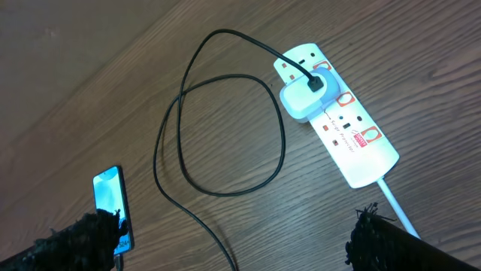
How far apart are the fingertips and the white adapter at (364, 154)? About 243 mm.
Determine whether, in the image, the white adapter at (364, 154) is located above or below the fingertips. Above.
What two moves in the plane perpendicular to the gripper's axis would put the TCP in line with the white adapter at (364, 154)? Right 148 mm, down 69 mm.
